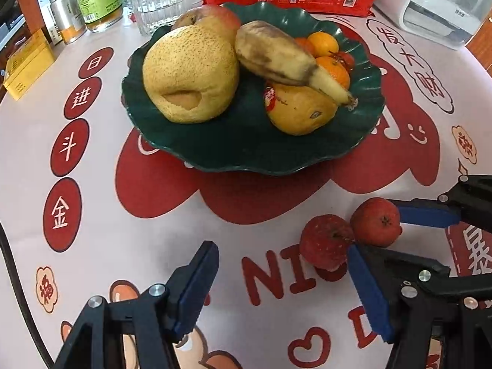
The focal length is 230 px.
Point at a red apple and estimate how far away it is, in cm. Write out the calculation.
Pixel: (326, 239)
Edges: (315, 267), (336, 215)
Apparent size = √((336 − 315)² + (267 − 215)²) = 56 px
Actual size ≈ 3.2 cm
Distance from the camera = focal length × actual size ÷ apparent size = 230 × 3.2 ÷ 56 = 13.1 cm
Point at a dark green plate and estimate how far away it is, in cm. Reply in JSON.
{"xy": [239, 139], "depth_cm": 15.7}
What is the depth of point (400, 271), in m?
0.111
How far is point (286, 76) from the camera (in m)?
0.105
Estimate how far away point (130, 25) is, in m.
0.224
